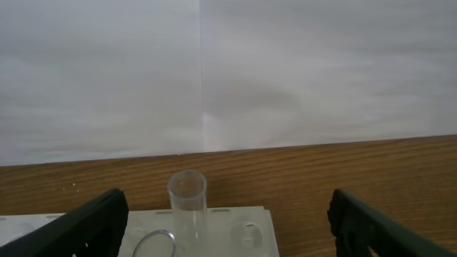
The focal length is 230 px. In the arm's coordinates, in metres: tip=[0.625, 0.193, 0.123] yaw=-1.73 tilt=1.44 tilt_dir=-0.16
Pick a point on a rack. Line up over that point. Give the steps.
Rack: at (235, 232)
Spot straight below the gripper: (227, 253)
Offset right in the picture ≈ 0.005 m
Offset up in the picture ≈ 0.012 m
Picture right, in the arm's axes = (cos(yaw), sin(yaw)) = (cos(-1.73), sin(-1.73)) = (-0.159, -0.987)
Picture up, in the arm's axes = (-sin(yaw), cos(yaw)) = (0.987, -0.159)
Move = offset right · picture right + offset up · picture up = 0.005 · (-0.159, -0.987) + 0.012 · (0.987, -0.159) = (0.011, -0.007) m
New position = tip + move = (0.625, 0.193) + (0.011, -0.007) = (0.636, 0.186) m
Length of the move = √(0.011² + (-0.007)²) = 0.013 m
Already lined up (within 0.02 m)? 0.013 < 0.02, so yes
